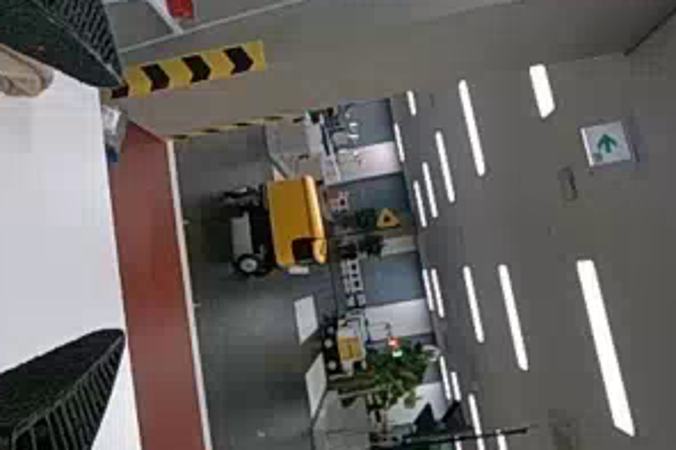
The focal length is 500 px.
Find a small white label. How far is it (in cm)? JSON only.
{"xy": [604, 135], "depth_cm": 283.3}
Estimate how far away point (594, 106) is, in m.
3.22
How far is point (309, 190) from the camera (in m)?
4.19
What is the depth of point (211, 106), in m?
2.57
